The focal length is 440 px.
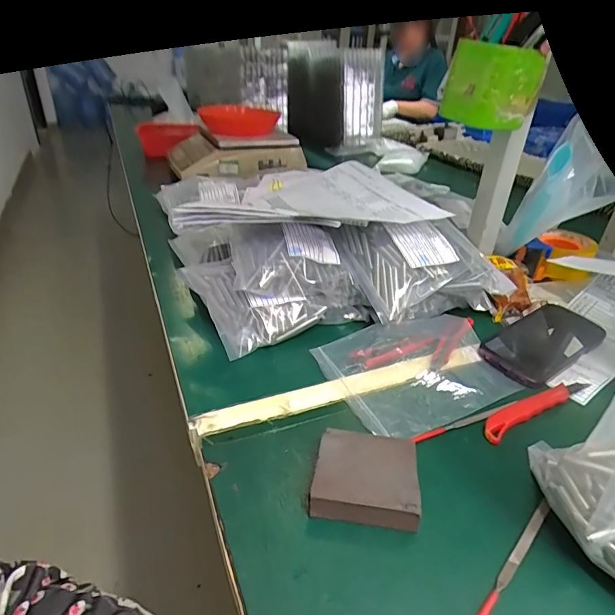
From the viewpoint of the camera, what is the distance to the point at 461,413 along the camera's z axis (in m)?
0.441

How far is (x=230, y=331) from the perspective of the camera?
20.55 inches

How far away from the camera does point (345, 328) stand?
0.582 metres

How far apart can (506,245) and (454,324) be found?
0.239 m

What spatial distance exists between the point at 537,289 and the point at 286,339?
0.423 m

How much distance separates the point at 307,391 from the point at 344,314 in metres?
0.150

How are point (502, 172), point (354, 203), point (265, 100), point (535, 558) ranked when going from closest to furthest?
1. point (535, 558)
2. point (502, 172)
3. point (354, 203)
4. point (265, 100)

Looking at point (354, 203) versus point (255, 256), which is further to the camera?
point (354, 203)

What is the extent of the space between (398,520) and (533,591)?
0.097 metres

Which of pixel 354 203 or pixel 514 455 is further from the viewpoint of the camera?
pixel 354 203

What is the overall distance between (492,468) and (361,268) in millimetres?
281

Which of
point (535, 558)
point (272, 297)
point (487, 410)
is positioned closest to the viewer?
point (535, 558)

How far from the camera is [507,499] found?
1.177ft

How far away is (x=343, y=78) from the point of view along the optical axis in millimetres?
1712

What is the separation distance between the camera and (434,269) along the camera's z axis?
55.3cm

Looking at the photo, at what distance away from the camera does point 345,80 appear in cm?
167.8

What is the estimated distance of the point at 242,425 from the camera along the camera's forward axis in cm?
41.7

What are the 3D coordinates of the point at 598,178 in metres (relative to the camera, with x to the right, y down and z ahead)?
(0.430, -0.191, 0.654)

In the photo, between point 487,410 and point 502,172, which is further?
point 502,172

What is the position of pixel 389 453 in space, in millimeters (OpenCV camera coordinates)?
(67, 119, 359)

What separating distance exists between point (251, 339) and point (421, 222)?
0.280 metres

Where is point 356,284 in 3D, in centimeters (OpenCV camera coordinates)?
(6.3, -2.9, 57.3)

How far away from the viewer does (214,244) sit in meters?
0.666
